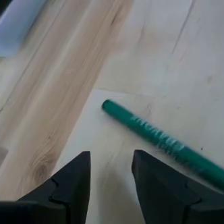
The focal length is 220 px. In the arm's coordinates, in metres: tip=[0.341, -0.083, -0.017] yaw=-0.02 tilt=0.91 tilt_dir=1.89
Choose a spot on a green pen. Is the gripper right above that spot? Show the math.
Green pen: at (173, 150)
Spot straight below the gripper: (116, 164)
Gap right in the picture ≈ 0.029 m
Gap up in the picture ≈ 0.002 m
Picture right, in the arm's axes = (cos(yaw), sin(yaw)) = (cos(-0.02), sin(-0.02)) = (1.000, -0.020)
Picture up, in the arm's axes = (-sin(yaw), cos(yaw)) = (0.020, 1.000)
Move = gap right × picture right + gap up × picture up = 0.029 × (1.000, -0.020) + 0.002 × (0.020, 1.000) = (0.029, 0.001) m
Goal = tip + move = (0.341, -0.083) + (0.029, 0.001) = (0.370, -0.082) m
Length of the move = √(0.029² + 0.001²) = 0.029 m
Lined up (within 0.02 m)? 0.029 ≥ 0.02, so no
